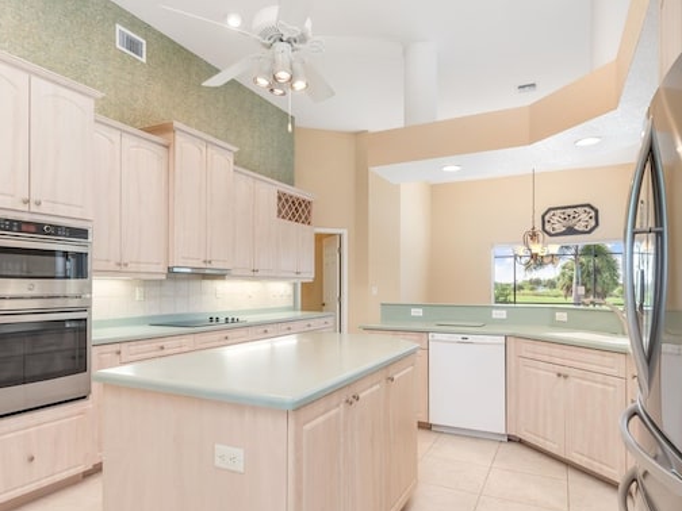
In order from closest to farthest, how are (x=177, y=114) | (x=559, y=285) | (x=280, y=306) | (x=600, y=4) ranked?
1. (x=600, y=4)
2. (x=177, y=114)
3. (x=280, y=306)
4. (x=559, y=285)

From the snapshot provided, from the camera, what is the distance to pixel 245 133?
5471 mm

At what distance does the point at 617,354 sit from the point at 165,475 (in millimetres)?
2748

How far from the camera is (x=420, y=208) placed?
340 inches

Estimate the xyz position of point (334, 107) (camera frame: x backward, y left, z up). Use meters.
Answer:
(-5.96, 0.08, 1.89)

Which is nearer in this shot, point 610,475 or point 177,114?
point 610,475

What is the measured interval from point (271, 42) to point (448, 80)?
3333 millimetres

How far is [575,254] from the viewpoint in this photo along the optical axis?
8.45m

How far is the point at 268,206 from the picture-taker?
5.35 metres

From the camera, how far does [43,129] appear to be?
266 centimetres

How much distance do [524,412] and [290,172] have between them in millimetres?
4181

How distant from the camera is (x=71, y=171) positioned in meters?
2.82

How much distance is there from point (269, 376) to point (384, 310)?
316cm

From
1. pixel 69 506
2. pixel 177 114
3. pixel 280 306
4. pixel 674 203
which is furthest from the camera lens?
pixel 280 306

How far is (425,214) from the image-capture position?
8.97m

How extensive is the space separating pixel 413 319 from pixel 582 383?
1.73 metres

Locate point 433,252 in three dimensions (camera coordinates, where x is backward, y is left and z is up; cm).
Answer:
(-925, -179, 7)

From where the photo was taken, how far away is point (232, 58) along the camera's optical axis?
185 inches

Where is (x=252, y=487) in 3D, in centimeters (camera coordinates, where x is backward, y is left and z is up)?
(-154, 29, -75)

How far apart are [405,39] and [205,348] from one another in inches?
129

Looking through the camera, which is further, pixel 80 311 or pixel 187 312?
pixel 187 312

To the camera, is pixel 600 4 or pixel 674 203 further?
pixel 600 4

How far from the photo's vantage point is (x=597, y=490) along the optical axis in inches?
119
